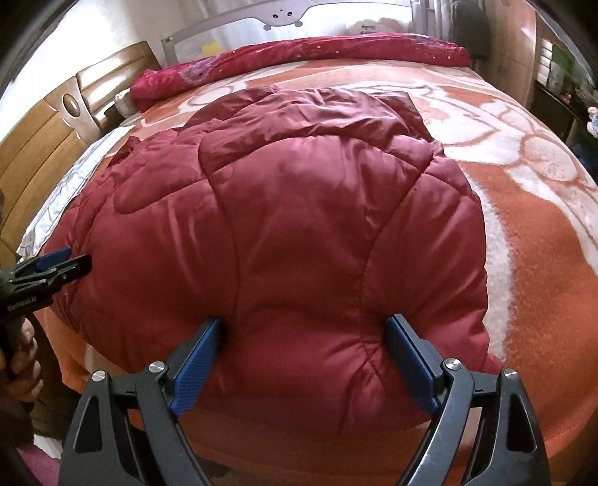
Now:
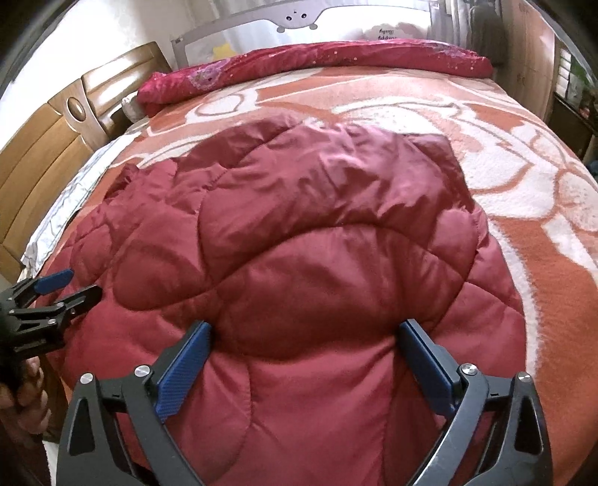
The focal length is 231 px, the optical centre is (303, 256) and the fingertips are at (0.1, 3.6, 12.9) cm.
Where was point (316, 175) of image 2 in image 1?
[293, 111]
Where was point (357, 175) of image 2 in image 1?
[325, 113]
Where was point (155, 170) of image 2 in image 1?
[157, 136]
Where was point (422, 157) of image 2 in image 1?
[381, 103]
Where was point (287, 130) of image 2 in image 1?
[272, 94]
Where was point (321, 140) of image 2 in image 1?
[298, 96]
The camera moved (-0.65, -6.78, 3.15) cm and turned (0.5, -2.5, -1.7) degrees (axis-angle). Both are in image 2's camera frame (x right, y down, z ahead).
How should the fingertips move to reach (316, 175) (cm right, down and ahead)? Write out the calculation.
In image 1: (293, 111)
Lens distortion: too large to triangulate
Depth ≈ 12.6 cm
Right of the camera ≈ 0.8 cm
Down from the camera ≈ -4.7 cm
From the fingertips = (right, down, depth) - fingertips = (0.8, -4.7, 12.6) - (0.1, 3.6, 12.9) = (0.7, -8.3, -0.3) cm
Would the fingertips close on that exact spot? no
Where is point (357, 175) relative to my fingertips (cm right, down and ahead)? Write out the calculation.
In image 1: (325, 113)
Lens distortion: too large to triangulate
Depth ≈ 12.6 cm
Right of the camera ≈ 3.2 cm
Down from the camera ≈ -4.8 cm
From the fingertips = (right, down, depth) - fingertips = (3.2, -4.8, 12.6) - (0.1, 3.6, 12.9) = (3.1, -8.4, -0.3) cm
Would the fingertips close on that exact spot? no
